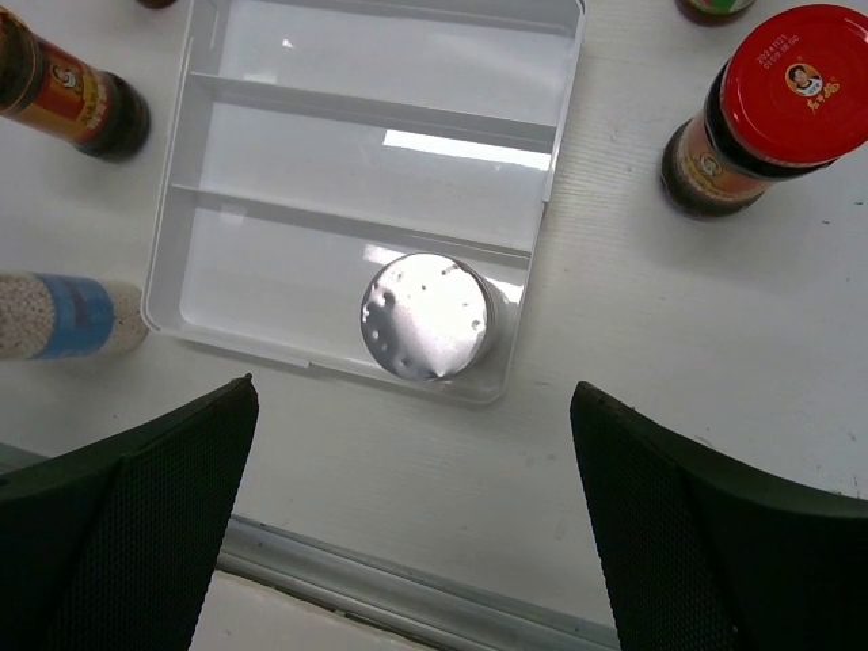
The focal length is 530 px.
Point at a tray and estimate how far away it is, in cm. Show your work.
Location: (354, 134)
Edge pixels: (170, 139), (544, 204)
Span in the image = sqrt((544 - 170)^2 + (204 - 139)^2) = 380 px
Real span ≈ 27.1 cm
Depth = focal length * real span / span in the image = 530 * 27.1 / 380 = 37.8 cm
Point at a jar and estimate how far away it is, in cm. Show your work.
Location: (784, 111)
Edge pixels: (738, 50), (802, 175)
Span in the image = sqrt((802 - 738)^2 + (175 - 50)^2) = 140 px
Real span ≈ 6.3 cm
Depth = focal length * real span / span in the image = 530 * 6.3 / 140 = 23.9 cm
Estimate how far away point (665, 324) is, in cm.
35.9
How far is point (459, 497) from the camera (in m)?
0.387
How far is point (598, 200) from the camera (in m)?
0.365
